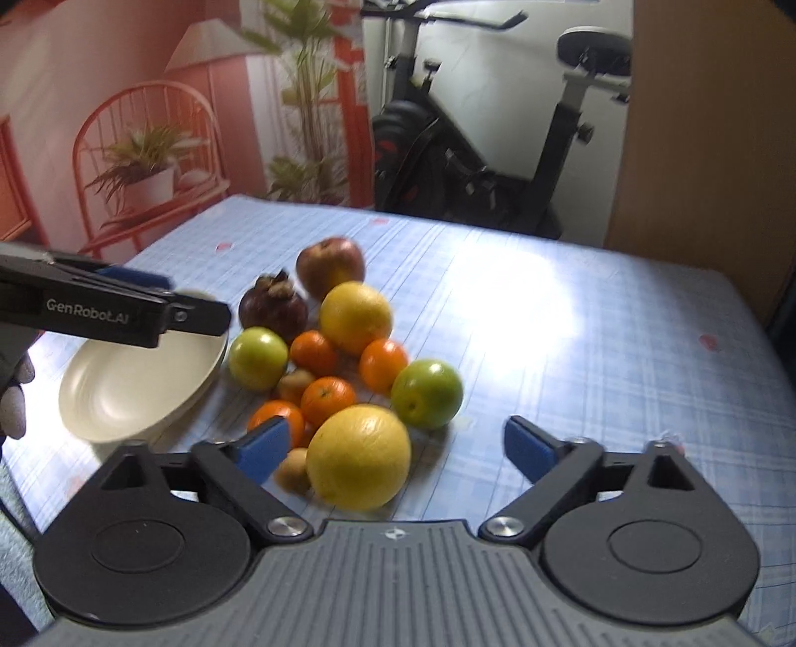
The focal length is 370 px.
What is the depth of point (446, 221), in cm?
123.5
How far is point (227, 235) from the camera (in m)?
0.511
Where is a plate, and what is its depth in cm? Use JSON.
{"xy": [117, 394], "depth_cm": 27.2}
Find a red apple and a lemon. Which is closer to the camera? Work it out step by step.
Red apple: at (327, 264), depth ≈ 31.8 cm
Lemon: at (360, 452), depth ≈ 17.7 cm
Depths: 17.7 < 31.8
Closer: lemon
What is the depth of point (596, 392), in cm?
25.1
